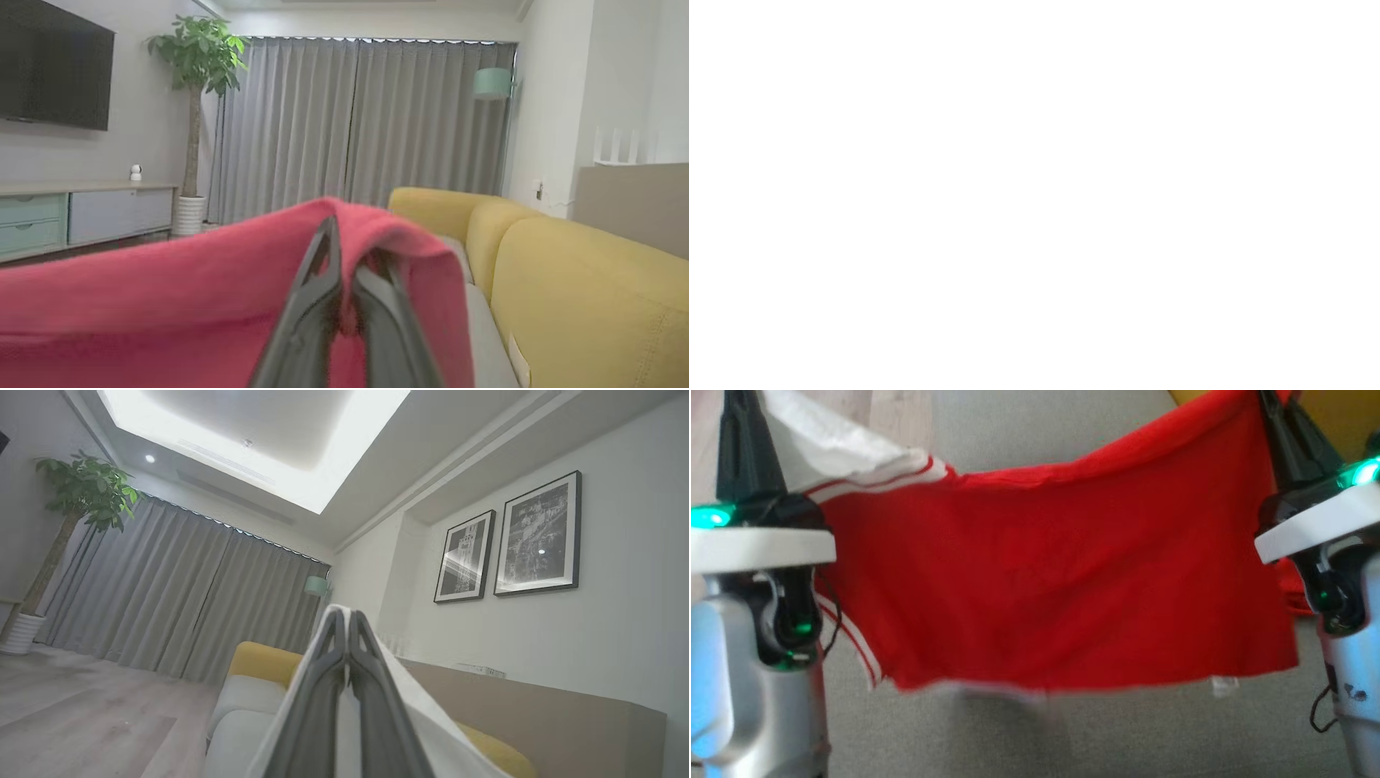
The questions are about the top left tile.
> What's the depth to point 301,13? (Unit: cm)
405.0 cm
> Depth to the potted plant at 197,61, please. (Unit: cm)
334.4 cm
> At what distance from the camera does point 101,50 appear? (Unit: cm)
270.0 cm
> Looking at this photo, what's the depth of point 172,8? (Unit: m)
3.458 m
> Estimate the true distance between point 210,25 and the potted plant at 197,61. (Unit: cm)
36.6 cm
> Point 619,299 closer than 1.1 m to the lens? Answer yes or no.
Yes
